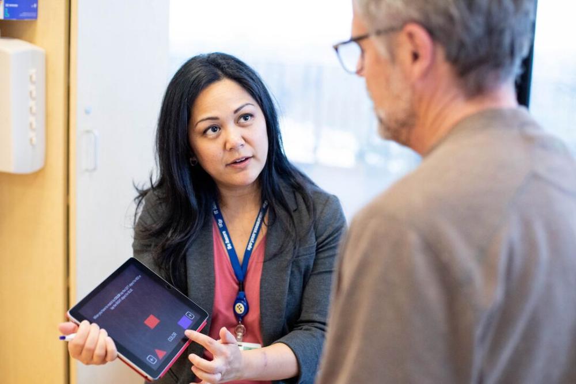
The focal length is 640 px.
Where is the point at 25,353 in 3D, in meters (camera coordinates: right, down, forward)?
(-0.98, 0.61, 2.41)

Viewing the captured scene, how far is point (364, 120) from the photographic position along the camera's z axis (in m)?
2.33

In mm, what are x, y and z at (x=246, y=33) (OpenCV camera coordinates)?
(-156, -594, 2404)

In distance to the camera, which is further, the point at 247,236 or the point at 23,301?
the point at 23,301

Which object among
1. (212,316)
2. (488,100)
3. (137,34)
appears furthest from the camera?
(137,34)

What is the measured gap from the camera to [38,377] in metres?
2.38

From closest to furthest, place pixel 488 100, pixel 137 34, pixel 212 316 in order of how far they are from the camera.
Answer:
pixel 488 100 < pixel 212 316 < pixel 137 34

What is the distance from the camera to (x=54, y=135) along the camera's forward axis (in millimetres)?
2201

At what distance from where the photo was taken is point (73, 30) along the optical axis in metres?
2.12

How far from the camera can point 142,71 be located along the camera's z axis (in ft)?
7.67

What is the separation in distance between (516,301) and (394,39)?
1.19 ft

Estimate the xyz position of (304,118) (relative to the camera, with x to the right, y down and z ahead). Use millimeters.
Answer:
(61, -275, 2396)

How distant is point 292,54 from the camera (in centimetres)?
234

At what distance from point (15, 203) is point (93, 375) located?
0.69 meters

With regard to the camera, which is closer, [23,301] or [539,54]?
[539,54]

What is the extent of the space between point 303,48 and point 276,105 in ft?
2.19

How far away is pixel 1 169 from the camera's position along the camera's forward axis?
7.20ft

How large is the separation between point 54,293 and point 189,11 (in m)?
1.17

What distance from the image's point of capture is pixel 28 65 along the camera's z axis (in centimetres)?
213

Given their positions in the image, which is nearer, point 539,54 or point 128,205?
point 539,54

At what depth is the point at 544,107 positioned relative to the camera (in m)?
1.92

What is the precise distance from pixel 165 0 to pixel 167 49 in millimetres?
176

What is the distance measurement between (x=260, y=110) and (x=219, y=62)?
0.16 meters
